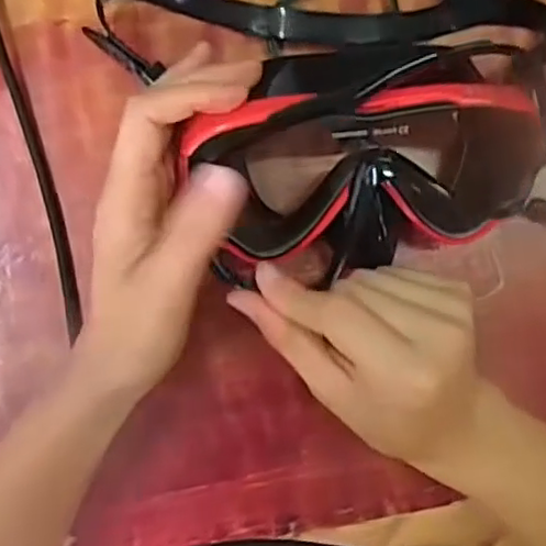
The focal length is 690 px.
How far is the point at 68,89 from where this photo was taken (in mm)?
358

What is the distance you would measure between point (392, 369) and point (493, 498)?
116 millimetres

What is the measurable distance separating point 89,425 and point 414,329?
14.1cm

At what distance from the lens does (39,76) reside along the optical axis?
0.357m

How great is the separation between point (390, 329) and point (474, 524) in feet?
0.629

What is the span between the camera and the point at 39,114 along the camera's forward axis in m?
0.359

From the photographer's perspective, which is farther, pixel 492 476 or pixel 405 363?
pixel 492 476

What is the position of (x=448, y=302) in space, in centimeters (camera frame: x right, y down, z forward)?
(7.5, 1.2, 29.0)

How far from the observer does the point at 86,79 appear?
1.175ft

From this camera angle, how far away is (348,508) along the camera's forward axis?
374 millimetres

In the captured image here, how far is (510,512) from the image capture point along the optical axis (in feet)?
1.109

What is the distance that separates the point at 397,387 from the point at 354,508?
0.433 feet

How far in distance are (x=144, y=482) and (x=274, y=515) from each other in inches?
2.69

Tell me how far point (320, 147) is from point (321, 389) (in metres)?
0.131

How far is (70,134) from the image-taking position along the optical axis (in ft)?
1.185

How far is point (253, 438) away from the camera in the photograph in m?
0.373

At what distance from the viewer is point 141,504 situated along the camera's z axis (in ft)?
1.230

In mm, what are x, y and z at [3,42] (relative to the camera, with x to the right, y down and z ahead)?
(-134, -117, 354)

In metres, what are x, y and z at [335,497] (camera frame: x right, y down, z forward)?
(0.034, 0.115, 0.373)
